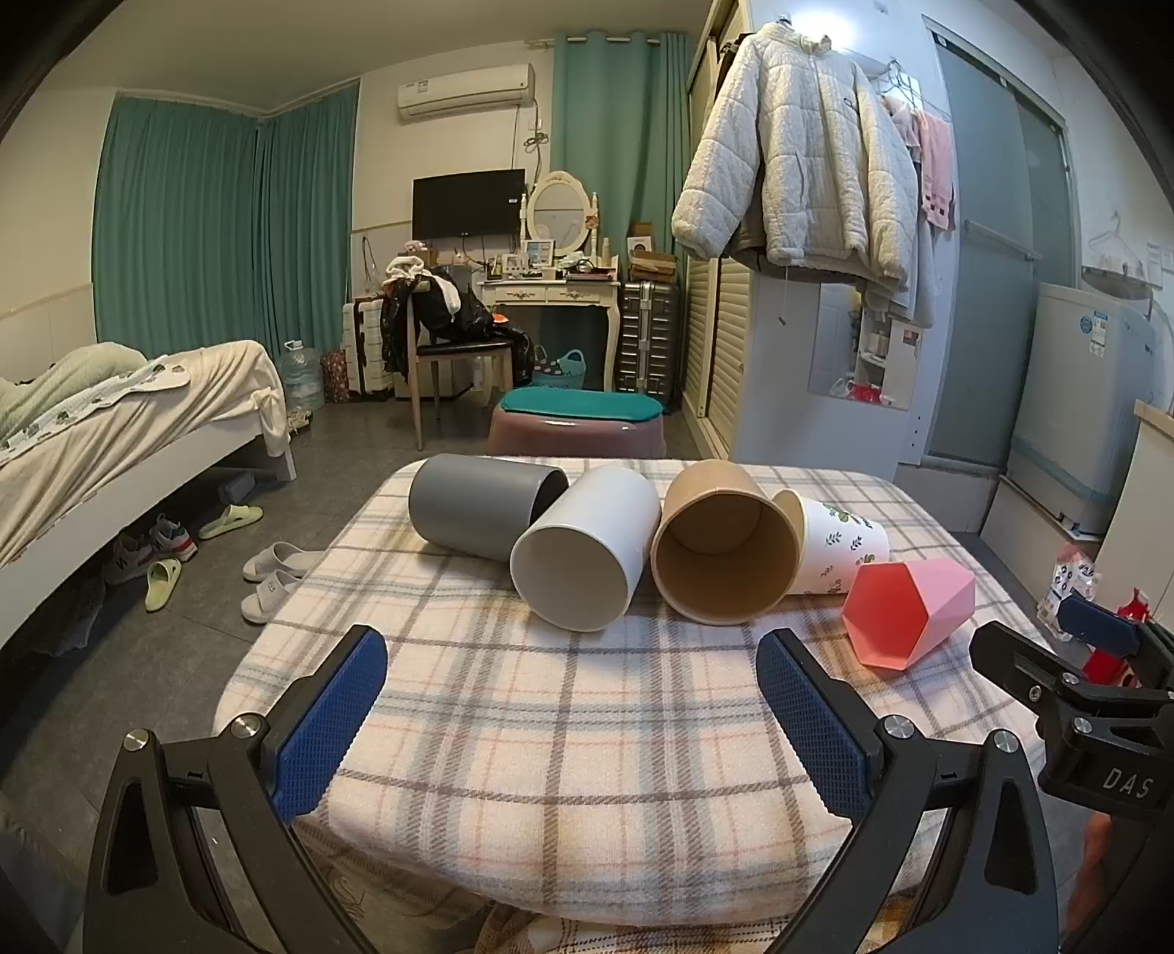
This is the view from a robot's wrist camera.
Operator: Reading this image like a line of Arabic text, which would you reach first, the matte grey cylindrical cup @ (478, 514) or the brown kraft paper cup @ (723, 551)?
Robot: the brown kraft paper cup
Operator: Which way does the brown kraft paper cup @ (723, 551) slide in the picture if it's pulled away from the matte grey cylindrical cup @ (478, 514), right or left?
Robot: right
